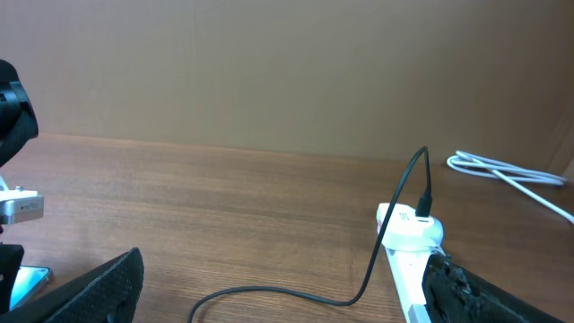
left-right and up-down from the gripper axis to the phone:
left by 258 mm, down by 160 mm
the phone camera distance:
295 mm
